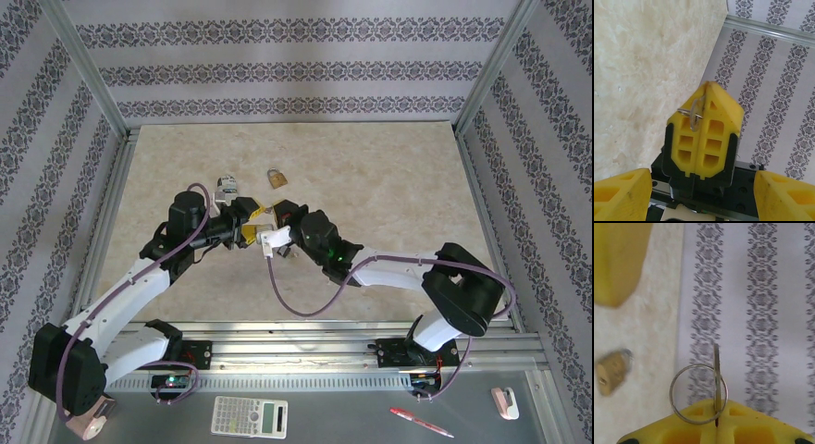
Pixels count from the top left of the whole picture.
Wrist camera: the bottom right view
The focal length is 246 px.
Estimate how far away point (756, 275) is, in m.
0.588
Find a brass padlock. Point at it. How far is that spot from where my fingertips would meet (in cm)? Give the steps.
Where the fingertips would meet: pixel (714, 412), depth ≈ 9.3 cm
Brass padlock: pixel (612, 374), depth ≈ 31.8 cm
Forward = object depth - fingertip depth = 31.8 - 9.3 = 22.5 cm
Right of the fingertips ≈ -13.2 cm
Down from the fingertips ≈ 3.5 cm
Straight-line distance = √(forward² + right² + down²) = √(22.5² + (-13.2)² + 3.5²) = 26.3 cm
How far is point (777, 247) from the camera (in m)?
0.588
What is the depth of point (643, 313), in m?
0.432
